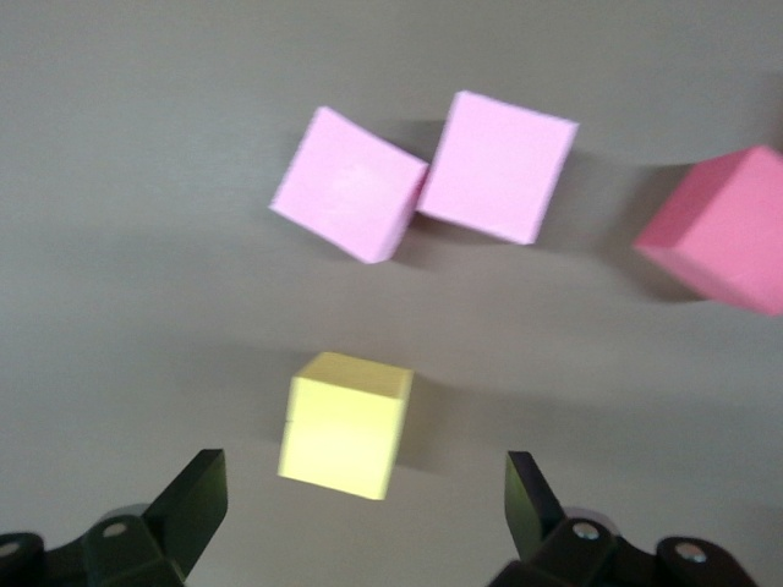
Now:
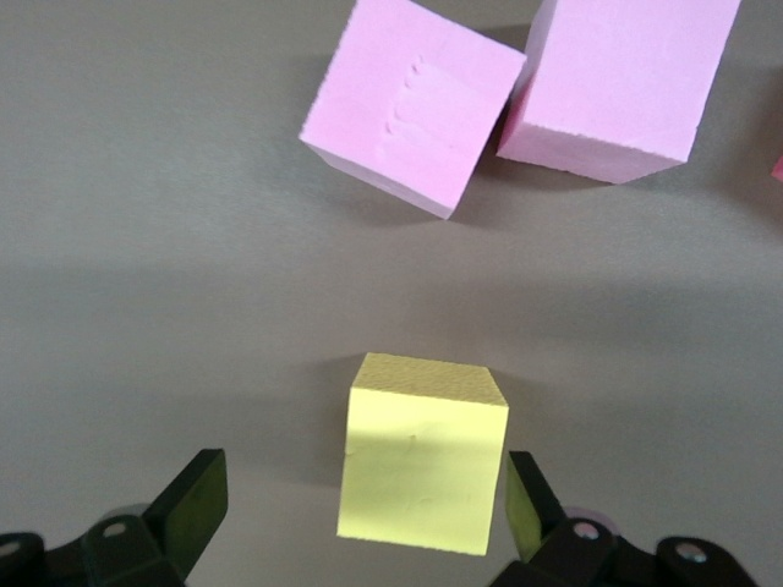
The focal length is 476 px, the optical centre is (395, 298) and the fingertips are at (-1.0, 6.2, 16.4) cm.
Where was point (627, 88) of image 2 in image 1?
[491, 191]
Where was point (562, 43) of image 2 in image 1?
[450, 158]
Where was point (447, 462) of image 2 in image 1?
[359, 434]
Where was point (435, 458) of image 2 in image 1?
[351, 430]
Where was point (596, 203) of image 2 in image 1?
[499, 256]
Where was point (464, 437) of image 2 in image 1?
[370, 417]
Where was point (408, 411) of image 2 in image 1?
[332, 396]
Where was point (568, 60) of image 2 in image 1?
[453, 169]
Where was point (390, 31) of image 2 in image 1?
[333, 141]
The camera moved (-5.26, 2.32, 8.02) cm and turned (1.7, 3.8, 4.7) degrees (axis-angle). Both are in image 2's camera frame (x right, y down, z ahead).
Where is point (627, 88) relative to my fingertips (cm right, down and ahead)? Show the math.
Match in image 1: (491, 191)
Lens distortion: small
Corrected for the turn = (491, 191) rotated by (-1.7, -3.8, -4.7) degrees = (450, 201)
Shift in x = 450 - 627 = -177 px
Pixels from centre = 450 - 395 = 55 px
Depth = (focal length * move right - pixels from centre * move ahead) / shift = (476 * (-5.26) - 55 * 8.02) / (-177) = (-2503.76 - 441.1) / (-177) = -2944.86 / (-177) = 16.6 cm
Right of the camera = (x - centre x) * depth / focal length = (627 - 395) * 16.6 / 476 = 8.1 cm
Down from the camera = (y - centre y) * depth / focal length = (88 - 298) * 16.6 / 476 = -7.3 cm
From the fingertips = (right, down, depth) - fingertips = (8.1, -7.3, 16.6) - (-1.0, 6.2, 16.4) = (9.1, -13.5, 0.2) cm
Between the fingers? no
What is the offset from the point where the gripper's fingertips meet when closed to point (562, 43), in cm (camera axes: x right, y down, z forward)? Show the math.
Match in image 1: (450, 158)
Lens distortion: small
Corrected for the turn = (450, 158) rotated by (-1.7, -3.8, -4.7) degrees = (407, 171)
Shift in x = 407 - 562 = -155 px
Pixels from centre = 407 - 395 = 12 px
Depth = (focal length * move right - pixels from centre * move ahead) / shift = (476 * (-5.26) - 12 * 8.02) / (-155) = (-2503.76 - 96.24) / (-155) = -2600 / (-155) = 16.8 cm
Right of the camera = (x - centre x) * depth / focal length = (562 - 395) * 16.8 / 476 = 5.9 cm
Down from the camera = (y - centre y) * depth / focal length = (43 - 298) * 16.8 / 476 = -9.0 cm
From the fingertips = (right, down, depth) - fingertips = (5.9, -9.0, 16.8) - (-1.0, 6.2, 16.4) = (6.9, -15.2, 0.4) cm
Between the fingers? no
